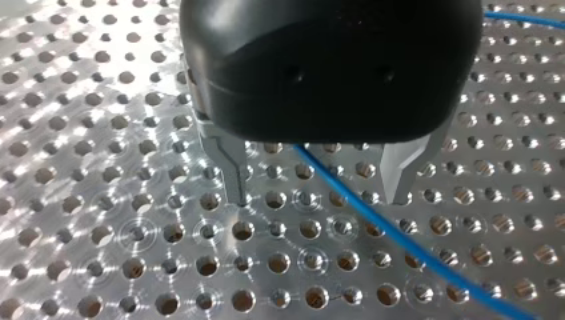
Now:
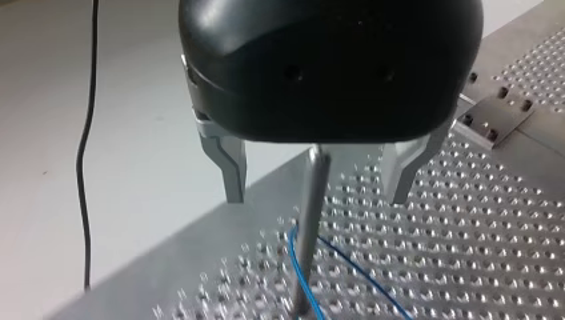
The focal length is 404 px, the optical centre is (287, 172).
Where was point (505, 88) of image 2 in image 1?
out of view
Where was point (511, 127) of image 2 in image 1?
out of view
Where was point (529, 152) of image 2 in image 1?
out of view
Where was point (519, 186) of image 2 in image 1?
out of view
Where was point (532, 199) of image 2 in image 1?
out of view
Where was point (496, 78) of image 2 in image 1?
out of view
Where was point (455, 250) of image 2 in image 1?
out of view
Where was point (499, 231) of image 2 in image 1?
out of view
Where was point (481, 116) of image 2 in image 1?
out of view
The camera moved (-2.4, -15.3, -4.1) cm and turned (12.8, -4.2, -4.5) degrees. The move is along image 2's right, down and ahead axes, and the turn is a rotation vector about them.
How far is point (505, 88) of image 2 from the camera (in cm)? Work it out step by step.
Same point in image 1: out of view, so can't triangulate
Depth ≈ 48.3 cm
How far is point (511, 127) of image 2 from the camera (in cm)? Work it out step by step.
Same point in image 1: out of view, so can't triangulate
Depth ≈ 44.4 cm
